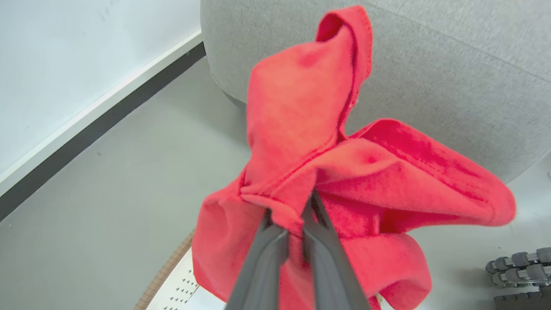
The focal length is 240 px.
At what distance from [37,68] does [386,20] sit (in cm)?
54.5

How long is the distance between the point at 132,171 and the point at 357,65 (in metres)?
0.54

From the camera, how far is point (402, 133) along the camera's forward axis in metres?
0.12

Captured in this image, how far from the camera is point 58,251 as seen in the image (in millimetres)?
422

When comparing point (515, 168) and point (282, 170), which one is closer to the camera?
point (282, 170)

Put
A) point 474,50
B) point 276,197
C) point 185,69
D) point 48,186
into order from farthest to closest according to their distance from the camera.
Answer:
point 185,69
point 48,186
point 474,50
point 276,197

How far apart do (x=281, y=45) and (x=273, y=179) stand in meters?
0.30

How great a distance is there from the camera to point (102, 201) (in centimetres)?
48.0

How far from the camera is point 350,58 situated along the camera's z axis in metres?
0.10

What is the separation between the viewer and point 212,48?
44.1cm

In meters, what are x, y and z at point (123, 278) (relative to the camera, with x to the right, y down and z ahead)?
(-0.264, 0.214, 0.402)

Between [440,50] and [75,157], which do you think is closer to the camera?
[440,50]

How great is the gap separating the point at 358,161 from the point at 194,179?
470mm

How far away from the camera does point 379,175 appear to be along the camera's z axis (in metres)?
0.10

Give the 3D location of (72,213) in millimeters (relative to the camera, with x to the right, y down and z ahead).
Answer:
(-394, 114, 462)

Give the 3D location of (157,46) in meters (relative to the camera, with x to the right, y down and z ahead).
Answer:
(-0.277, -0.256, 0.591)

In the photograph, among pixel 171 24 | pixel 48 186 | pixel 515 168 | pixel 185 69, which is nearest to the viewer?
pixel 515 168

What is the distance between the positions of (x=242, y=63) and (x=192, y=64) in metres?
0.35

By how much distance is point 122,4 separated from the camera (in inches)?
19.02

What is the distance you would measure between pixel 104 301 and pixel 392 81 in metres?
0.55

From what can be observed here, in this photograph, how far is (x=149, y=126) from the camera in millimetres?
585

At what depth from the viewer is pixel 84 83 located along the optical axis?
1.603 ft

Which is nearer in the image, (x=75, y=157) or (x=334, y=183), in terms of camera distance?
(x=334, y=183)
